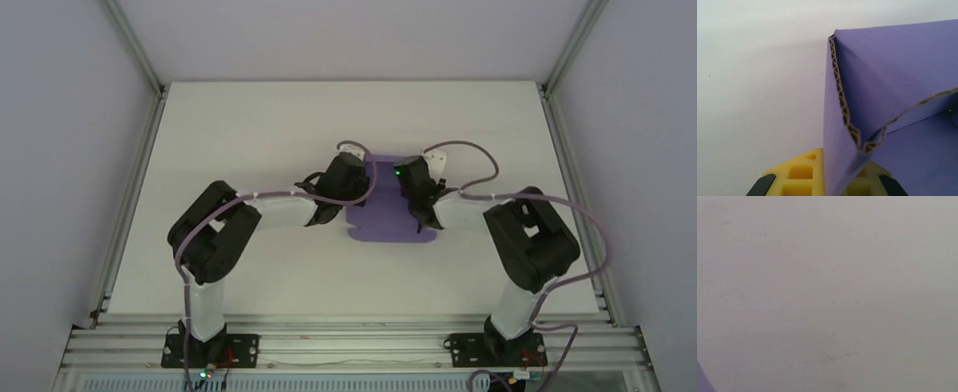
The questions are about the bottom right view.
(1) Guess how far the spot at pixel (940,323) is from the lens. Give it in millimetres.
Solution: 149 millimetres.
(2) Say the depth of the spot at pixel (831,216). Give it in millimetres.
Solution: 167 millimetres.
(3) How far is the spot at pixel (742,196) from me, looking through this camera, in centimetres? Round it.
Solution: 17 centimetres.
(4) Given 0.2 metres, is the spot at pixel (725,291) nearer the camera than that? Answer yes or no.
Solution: Yes.
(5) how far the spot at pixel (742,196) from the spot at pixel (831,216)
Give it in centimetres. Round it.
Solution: 4 centimetres.
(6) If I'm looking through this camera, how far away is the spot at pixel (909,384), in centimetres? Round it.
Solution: 14 centimetres.
